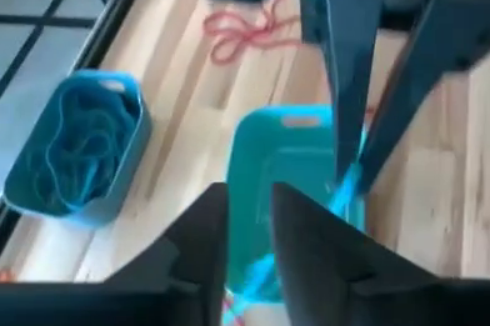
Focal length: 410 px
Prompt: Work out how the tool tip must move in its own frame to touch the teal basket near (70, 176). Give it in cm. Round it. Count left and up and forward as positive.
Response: 16, -12, 27

